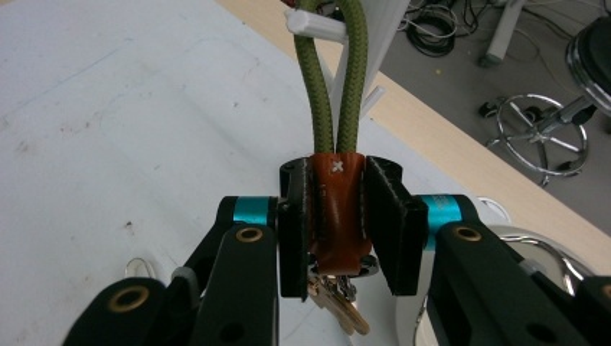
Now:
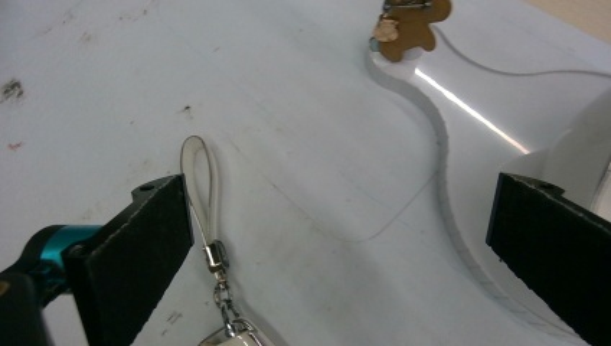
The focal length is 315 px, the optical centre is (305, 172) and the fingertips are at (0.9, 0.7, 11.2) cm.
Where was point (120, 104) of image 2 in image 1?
[60, 219]
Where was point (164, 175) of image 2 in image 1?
[106, 290]
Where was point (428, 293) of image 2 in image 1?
out of view
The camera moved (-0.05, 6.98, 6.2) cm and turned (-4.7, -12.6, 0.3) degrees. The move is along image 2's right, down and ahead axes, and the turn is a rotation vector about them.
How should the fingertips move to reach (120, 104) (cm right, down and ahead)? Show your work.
Match in image 1: (60, 219)
Lens distortion: small
With the camera's turn undone = (60, 219) rotated by (4.7, 12.6, -0.3) degrees = (158, 189)
Shift in y = 189 − 104 = 85 px
Pixels from centre = 189 − 172 = 17 px
Depth = (focal length × move down − pixels from centre × move ahead) / shift = (315 × 6.98 − 17 × 6.2) / 85 = (2198.7 − 105.4) / 85 = 2093.3 / 85 = 24.6 cm
Right of the camera ≈ -14.6 cm
Down from the camera ≈ -5.4 cm
Offset = (right, down, depth) − fingertips = (-14.6, -5.4, 24.6) − (0.9, 0.7, 11.2) = (-15.5, -6.1, 13.4) cm
Between the fingers? no
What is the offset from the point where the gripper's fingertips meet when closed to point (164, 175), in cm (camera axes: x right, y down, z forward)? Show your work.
Match in image 1: (106, 290)
Lens distortion: small
With the camera's turn undone = (106, 290) rotated by (4.7, 12.6, -0.3) degrees = (196, 252)
Shift in y = 252 − 175 = 77 px
Pixels from centre = 252 − 172 = 80 px
Depth = (focal length × move down − pixels from centre × move ahead) / shift = (315 × 6.98 − 80 × 6.2) / 77 = (2198.7 − 496) / 77 = 1702.7 / 77 = 22.1 cm
Right of the camera = (x − centre x) × depth / focal length = (164 − 305) × 22.1 / 315 = -9.9 cm
Down from the camera = (y − centre y) × depth / focal length = (175 − 172) × 22.1 / 315 = 0.2 cm
Offset = (right, down, depth) − fingertips = (-9.9, 0.2, 22.1) − (0.9, 0.7, 11.2) = (-10.8, -0.5, 10.9) cm
Between the fingers? no
